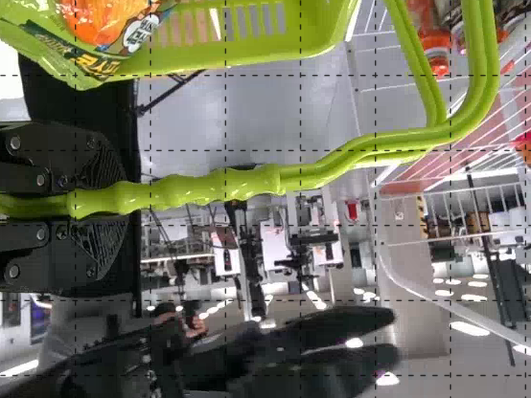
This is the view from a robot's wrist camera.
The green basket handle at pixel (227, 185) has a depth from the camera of 16.6 cm.
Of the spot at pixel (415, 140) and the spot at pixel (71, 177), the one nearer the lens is the spot at pixel (71, 177).
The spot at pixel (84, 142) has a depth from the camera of 16.0 cm.
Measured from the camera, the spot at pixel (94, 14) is 22.4 cm away.
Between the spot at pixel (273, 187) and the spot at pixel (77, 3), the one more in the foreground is the spot at pixel (273, 187).
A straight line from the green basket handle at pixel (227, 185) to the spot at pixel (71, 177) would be 6.5 cm long.
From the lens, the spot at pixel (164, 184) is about 16.4 cm away.
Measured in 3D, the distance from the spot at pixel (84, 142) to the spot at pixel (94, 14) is 11.1 cm.
